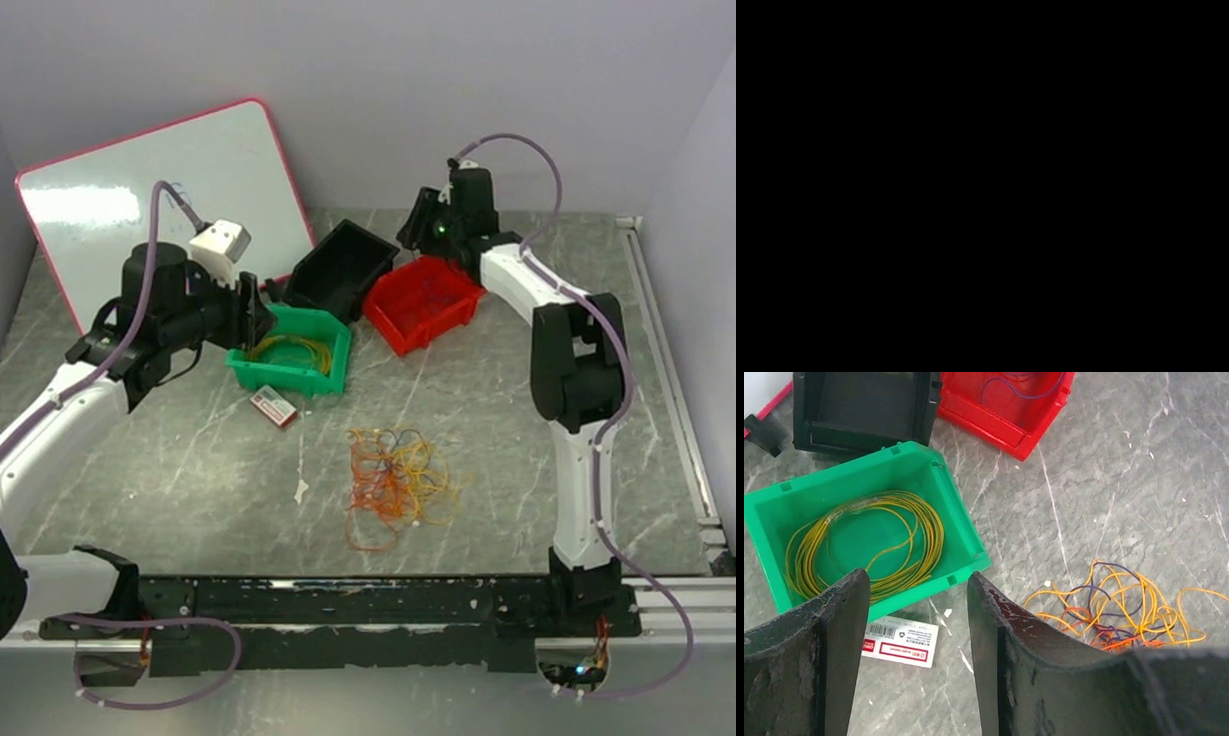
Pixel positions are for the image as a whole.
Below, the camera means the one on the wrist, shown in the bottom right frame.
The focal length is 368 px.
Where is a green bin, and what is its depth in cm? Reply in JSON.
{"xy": [764, 528], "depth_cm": 26.4}
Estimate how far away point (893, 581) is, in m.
0.341
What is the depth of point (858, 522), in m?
0.351
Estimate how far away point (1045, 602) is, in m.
0.379
